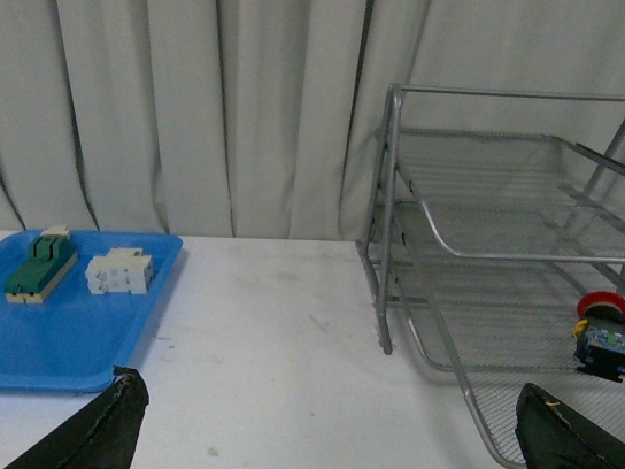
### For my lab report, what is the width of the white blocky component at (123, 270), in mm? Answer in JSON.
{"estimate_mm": 84}

